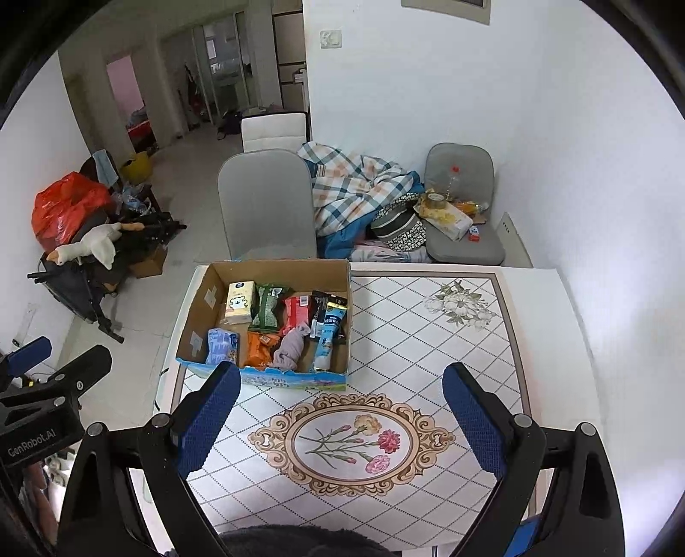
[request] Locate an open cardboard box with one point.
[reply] [195, 312]
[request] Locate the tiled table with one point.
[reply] [428, 338]
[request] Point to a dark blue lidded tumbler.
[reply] not in the image
